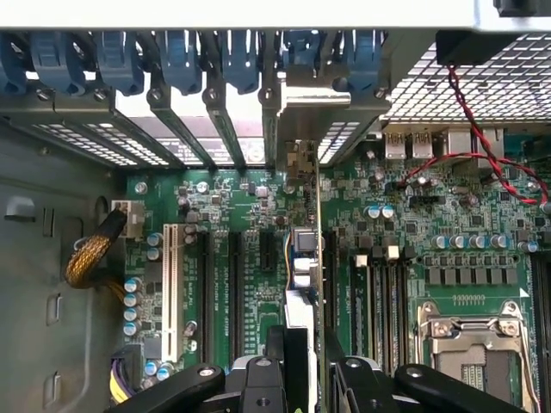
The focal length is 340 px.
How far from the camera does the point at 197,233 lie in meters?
0.225

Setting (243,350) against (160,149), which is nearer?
(160,149)

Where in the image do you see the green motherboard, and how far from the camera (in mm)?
[250, 257], 229 mm

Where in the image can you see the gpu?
(304,254)

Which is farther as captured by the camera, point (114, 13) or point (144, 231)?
point (144, 231)

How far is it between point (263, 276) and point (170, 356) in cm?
7.7

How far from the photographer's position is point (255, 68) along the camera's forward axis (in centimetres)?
11.3

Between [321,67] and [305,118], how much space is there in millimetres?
20

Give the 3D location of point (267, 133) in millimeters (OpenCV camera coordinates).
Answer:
(-3, -36, 159)

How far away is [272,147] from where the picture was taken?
7.20 inches

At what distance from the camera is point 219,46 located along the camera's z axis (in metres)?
0.114

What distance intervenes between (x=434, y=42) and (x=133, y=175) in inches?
7.66

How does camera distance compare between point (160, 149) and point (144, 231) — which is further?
point (144, 231)

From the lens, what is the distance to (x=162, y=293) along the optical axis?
22.5 cm

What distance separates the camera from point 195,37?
0.362 ft

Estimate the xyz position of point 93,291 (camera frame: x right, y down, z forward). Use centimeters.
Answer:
(-10.8, 4.8, 20.1)

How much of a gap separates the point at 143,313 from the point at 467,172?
236mm

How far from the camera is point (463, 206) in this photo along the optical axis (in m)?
0.232

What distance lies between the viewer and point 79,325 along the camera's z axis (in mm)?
187
